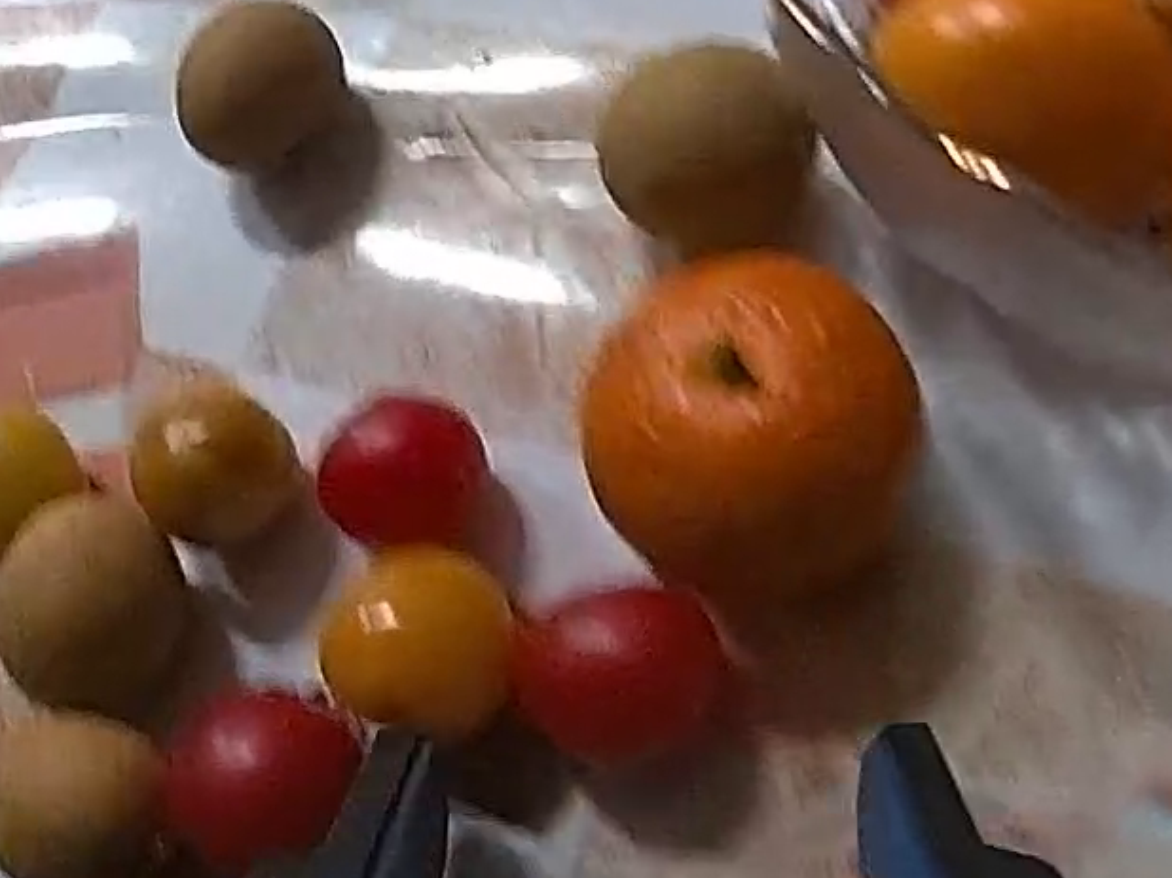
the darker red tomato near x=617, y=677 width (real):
2.3 cm.
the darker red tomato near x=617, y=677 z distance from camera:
11.9 cm.
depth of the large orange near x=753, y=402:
11.2 cm.
